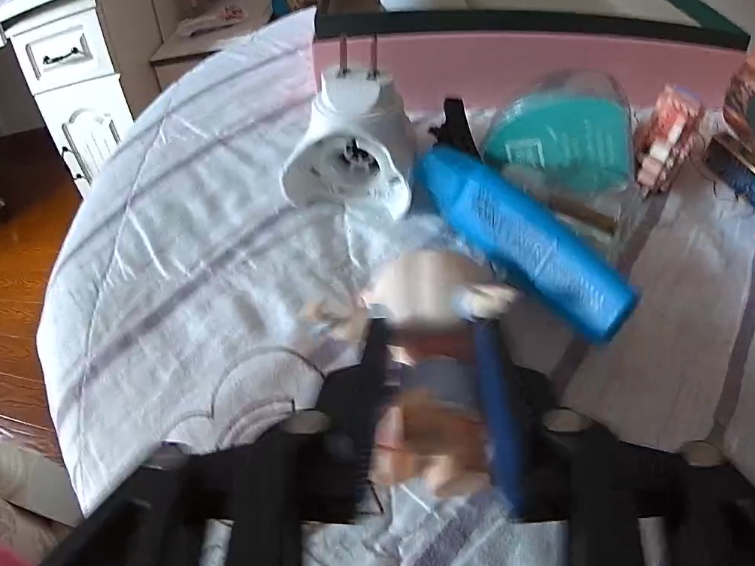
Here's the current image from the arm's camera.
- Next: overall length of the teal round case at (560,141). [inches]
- 2.3 inches
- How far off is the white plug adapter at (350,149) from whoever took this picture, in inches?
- 7.2 inches
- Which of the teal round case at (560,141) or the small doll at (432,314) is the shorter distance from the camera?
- The small doll
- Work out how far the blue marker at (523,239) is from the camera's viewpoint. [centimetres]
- 14.6 centimetres
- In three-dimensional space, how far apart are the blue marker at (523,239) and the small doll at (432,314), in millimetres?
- 44 millimetres
